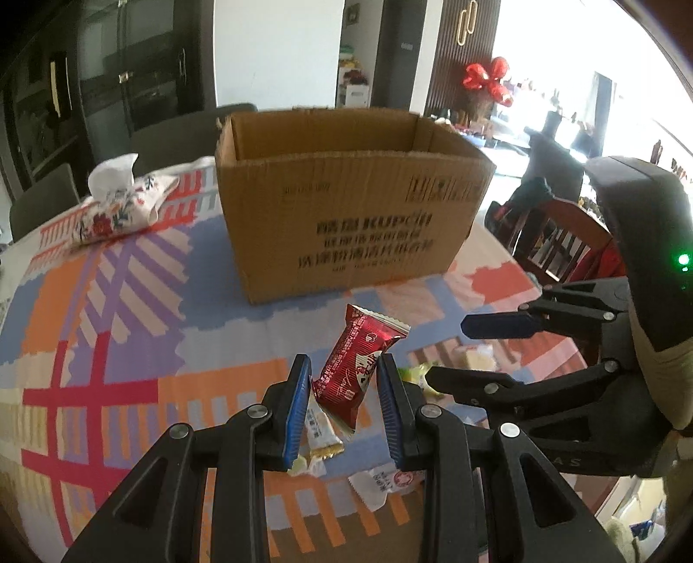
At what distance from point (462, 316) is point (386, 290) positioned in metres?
0.089

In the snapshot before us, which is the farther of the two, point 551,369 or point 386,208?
point 551,369

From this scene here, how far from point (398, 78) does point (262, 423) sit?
10.950 feet

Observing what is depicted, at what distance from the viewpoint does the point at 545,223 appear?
18.33 inches

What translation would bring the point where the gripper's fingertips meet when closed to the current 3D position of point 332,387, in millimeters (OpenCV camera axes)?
(-5, 6, -19)

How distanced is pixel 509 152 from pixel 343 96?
2.171 metres

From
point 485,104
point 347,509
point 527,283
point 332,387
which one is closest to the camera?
point 332,387

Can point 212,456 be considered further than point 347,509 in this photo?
No

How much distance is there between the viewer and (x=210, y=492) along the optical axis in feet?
0.461

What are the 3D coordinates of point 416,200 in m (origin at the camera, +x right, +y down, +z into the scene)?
(0.060, -0.076, 0.202)

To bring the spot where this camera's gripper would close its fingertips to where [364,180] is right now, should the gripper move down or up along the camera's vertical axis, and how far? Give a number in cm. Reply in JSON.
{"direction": "up", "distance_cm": 11.5}

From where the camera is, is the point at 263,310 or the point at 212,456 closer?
the point at 212,456

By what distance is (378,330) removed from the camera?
0.421 feet

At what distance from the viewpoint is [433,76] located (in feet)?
5.512

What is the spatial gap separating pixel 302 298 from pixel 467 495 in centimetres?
23.8

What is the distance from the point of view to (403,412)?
80mm

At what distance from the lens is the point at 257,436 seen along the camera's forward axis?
0.226 feet

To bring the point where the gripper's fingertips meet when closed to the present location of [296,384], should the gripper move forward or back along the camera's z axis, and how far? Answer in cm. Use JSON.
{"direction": "back", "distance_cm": 3.5}

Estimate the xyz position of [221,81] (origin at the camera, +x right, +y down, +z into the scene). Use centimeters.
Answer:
(-56.3, -98.2, 83.3)

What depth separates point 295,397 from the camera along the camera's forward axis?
0.089m

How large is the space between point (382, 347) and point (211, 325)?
0.186 meters

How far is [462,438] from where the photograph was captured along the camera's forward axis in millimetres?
62

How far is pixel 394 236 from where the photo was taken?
0.755 ft

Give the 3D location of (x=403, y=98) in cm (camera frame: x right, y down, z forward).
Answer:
(65.6, -212.1, 225.9)

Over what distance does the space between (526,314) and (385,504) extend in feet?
0.545

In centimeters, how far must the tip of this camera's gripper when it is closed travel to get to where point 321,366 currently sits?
9.8

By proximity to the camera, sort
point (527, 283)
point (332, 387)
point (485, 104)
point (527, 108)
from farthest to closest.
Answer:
point (527, 108) > point (485, 104) > point (527, 283) > point (332, 387)
